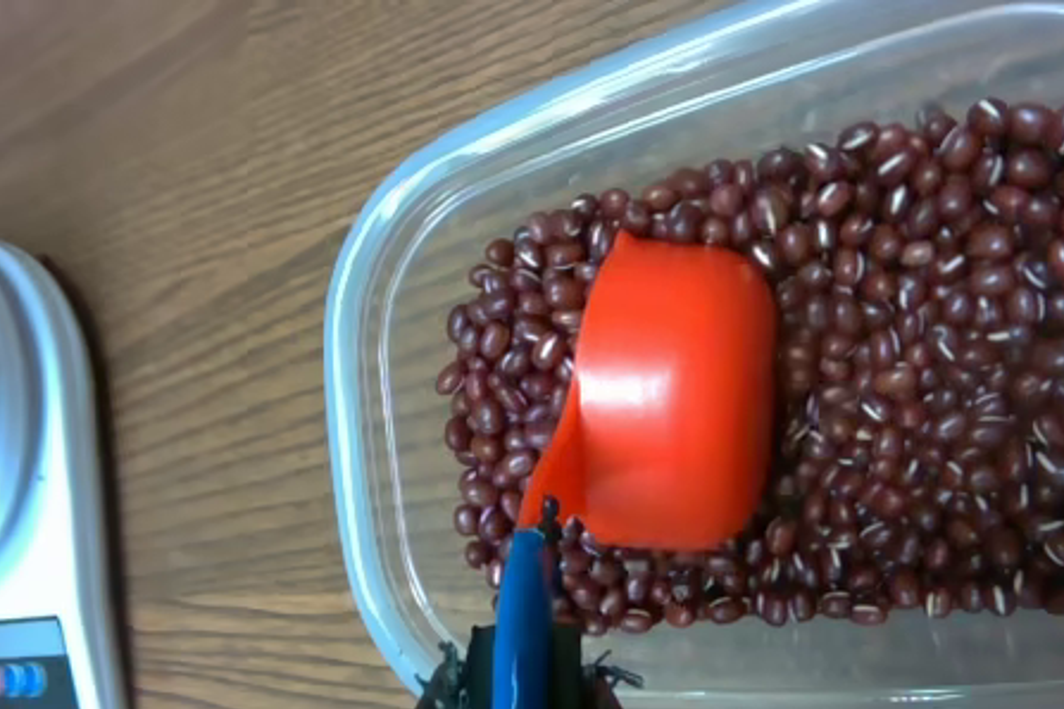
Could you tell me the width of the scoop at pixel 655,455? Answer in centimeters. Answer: 3.8 centimeters
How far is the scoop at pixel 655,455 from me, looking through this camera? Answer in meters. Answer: 0.134 meters
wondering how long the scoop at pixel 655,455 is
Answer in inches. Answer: 2.2 inches
